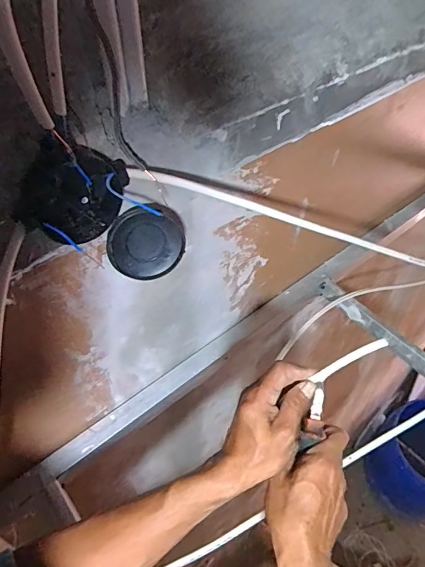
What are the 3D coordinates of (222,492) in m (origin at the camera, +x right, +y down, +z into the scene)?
(0.010, 0.199, 0.398)

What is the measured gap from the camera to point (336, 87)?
0.557m

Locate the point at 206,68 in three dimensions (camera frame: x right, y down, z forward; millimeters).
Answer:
(-7, -227, 435)

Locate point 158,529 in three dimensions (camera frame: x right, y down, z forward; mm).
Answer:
(-50, 230, 390)

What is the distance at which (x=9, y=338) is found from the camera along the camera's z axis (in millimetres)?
449

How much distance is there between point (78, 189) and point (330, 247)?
56.3 centimetres

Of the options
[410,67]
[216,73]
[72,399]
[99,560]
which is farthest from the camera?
[410,67]

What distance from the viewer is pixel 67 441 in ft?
2.015

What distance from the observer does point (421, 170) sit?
0.920m

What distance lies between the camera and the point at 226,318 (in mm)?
727

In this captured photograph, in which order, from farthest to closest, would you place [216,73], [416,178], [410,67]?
1. [416,178]
2. [410,67]
3. [216,73]

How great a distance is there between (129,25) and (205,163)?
0.160 metres

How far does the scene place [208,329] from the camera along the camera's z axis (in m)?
0.706

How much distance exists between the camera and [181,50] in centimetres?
41.4

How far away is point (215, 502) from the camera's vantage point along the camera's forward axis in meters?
0.398

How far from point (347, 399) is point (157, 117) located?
5.580 ft

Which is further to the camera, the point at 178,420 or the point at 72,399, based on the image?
the point at 178,420

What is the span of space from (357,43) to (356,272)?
587mm

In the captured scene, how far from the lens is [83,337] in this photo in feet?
1.708

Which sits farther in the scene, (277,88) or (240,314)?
(240,314)

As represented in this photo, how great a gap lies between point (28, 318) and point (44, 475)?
27.0cm

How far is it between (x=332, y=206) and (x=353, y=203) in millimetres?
70

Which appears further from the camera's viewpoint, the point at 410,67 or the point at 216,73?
the point at 410,67
